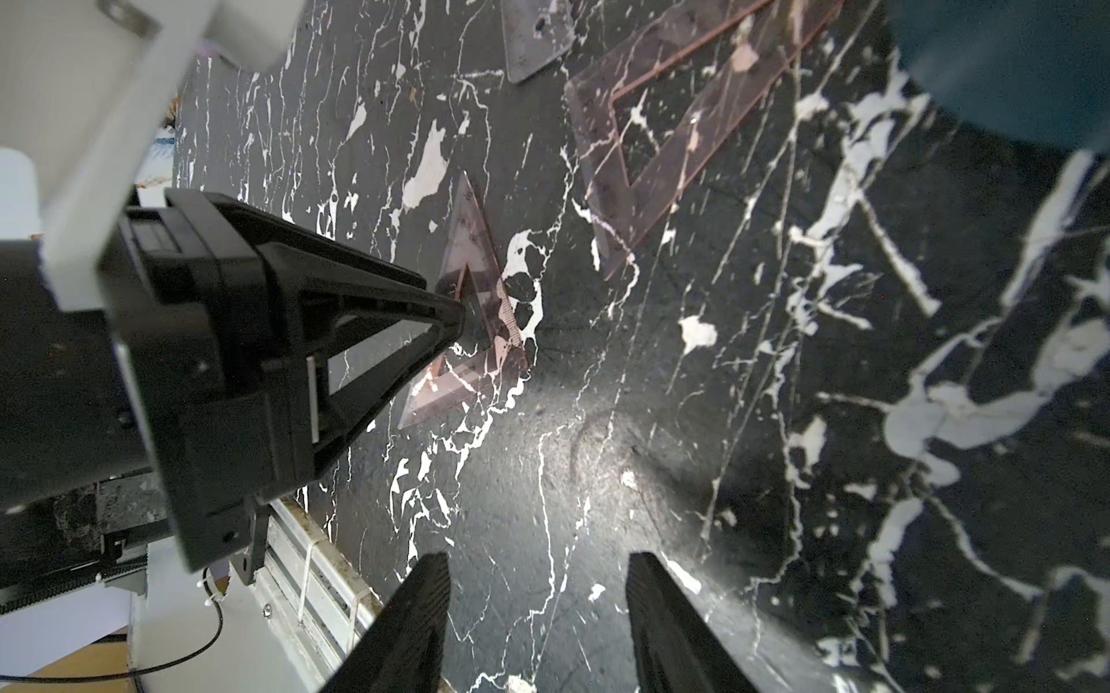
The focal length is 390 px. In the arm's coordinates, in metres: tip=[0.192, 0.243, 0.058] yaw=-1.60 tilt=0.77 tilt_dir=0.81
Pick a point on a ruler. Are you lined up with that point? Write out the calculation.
Ruler: pixel (537, 25)
Where the gripper would land, going straight down: (622, 511)
Error right in the image ≈ -0.033 m
Error up in the image ≈ 0.170 m
Image right, in the arm's axes = (cos(yaw), sin(yaw)) = (cos(-1.60), sin(-1.60)) = (-0.029, -1.000)
Image up, in the arm's axes = (-sin(yaw), cos(yaw)) = (1.000, -0.029)
Move = error right · image right + error up · image up = -0.033 · (-0.029, -1.000) + 0.170 · (1.000, -0.029) = (0.171, 0.028) m
Target = tip + move = (0.192, 0.243) + (0.171, 0.028) = (0.363, 0.271) m
Length of the move = √(0.171² + 0.028²) = 0.173 m
Lined up (within 0.02 m)? 0.173 ≥ 0.02, so no
